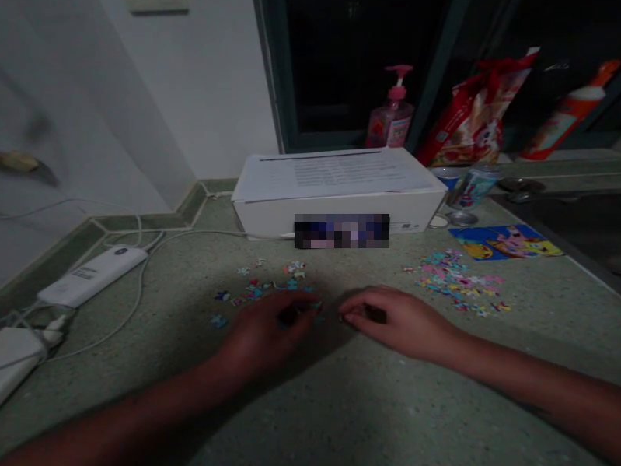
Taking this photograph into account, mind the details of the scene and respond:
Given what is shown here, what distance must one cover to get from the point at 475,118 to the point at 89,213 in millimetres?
826

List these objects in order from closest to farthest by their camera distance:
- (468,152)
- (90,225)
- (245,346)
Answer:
(245,346)
(90,225)
(468,152)

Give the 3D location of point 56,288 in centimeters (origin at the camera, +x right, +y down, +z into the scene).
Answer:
(-38.4, 11.2, 35.3)

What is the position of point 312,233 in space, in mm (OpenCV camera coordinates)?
(3, 1, 421)

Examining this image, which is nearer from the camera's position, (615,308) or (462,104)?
(615,308)

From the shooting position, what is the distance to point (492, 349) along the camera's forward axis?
227mm

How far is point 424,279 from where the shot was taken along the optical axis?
0.377 metres

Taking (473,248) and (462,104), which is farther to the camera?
(462,104)

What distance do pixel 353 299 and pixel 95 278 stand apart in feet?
1.322

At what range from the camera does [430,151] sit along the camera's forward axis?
0.606 m

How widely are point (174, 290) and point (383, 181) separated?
41.5 cm

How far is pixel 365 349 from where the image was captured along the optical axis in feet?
0.970

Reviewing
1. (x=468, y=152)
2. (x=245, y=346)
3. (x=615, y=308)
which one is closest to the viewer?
(x=245, y=346)

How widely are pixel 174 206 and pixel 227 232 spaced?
0.133 metres

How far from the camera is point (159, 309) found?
354mm

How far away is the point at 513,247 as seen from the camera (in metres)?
0.429

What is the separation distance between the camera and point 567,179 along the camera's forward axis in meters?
0.601

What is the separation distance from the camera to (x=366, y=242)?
0.430 metres

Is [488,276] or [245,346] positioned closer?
[245,346]

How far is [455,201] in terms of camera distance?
533 millimetres

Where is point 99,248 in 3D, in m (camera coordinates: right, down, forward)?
(-0.423, 0.042, 0.473)

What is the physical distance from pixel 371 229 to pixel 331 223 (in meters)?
0.073

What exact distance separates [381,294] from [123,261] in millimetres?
431
